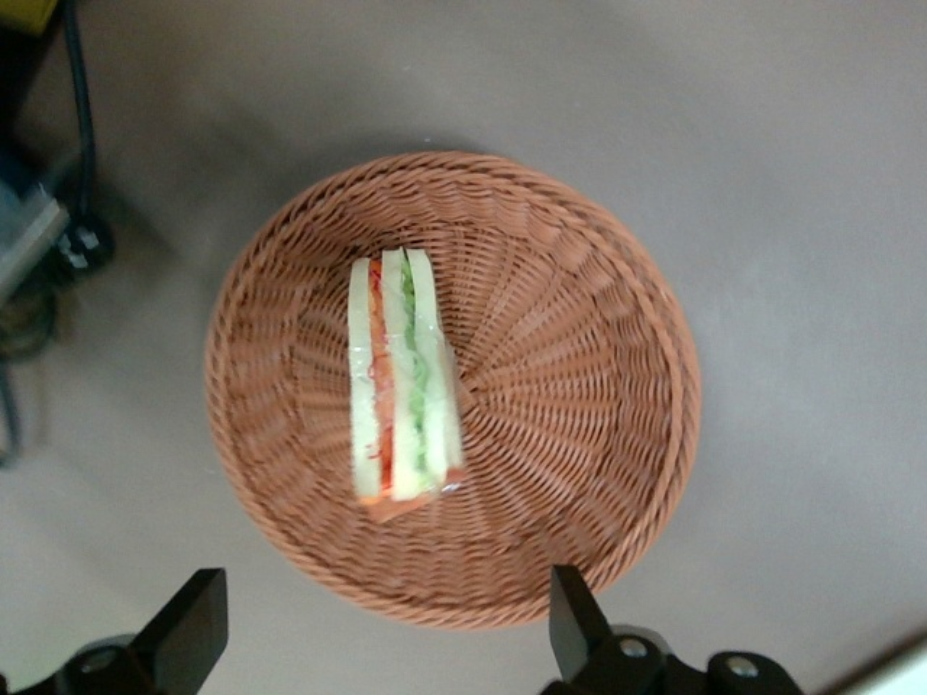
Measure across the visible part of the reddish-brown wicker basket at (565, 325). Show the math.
Actual size ≈ 28.5 cm
Edges: (234, 486), (669, 292)
Apparent size = sqrt((669 - 234)^2 + (486 - 292)^2) = 476 px
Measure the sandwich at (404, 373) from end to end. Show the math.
Actual size ≈ 15.2 cm
Edges: (401, 248), (408, 510)
Apparent size = sqrt((408 - 401)^2 + (510 - 248)^2) = 262 px
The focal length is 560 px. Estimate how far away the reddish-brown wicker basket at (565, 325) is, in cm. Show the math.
Distance from the camera = focal length * actual size / apparent size = 560 * 28.5 / 476 = 33.5 cm
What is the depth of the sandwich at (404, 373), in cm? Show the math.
Distance from the camera = focal length * actual size / apparent size = 560 * 15.2 / 262 = 32.5 cm
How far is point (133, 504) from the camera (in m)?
0.43
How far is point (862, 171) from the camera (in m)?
0.32
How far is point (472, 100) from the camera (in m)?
0.34
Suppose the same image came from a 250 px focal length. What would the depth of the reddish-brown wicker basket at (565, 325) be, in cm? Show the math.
Distance from the camera = focal length * actual size / apparent size = 250 * 28.5 / 476 = 15.0 cm
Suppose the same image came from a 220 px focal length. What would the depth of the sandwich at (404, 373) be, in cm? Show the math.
Distance from the camera = focal length * actual size / apparent size = 220 * 15.2 / 262 = 12.8 cm
